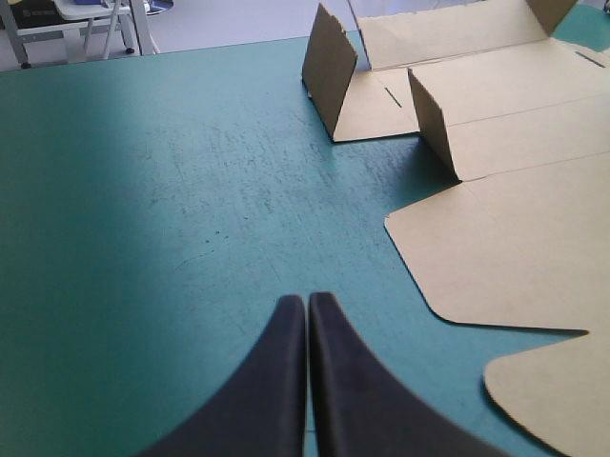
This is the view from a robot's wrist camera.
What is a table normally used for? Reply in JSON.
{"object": "table", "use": "holding things on a flat surface for work or meals"}
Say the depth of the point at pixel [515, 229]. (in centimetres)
~41.7 cm
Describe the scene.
A dark two-fingered gripper reaches in over a teal tabletop. Several tan, cardboard-like pieces lie on the right side, some flat and some with upright folded parts. Metal legs are visible in the background at the top left.
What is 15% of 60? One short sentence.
15% of 60 is 9.
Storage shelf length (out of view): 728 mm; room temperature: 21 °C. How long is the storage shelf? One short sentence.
The storage shelf is 728 mm long.
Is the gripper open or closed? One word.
Closed
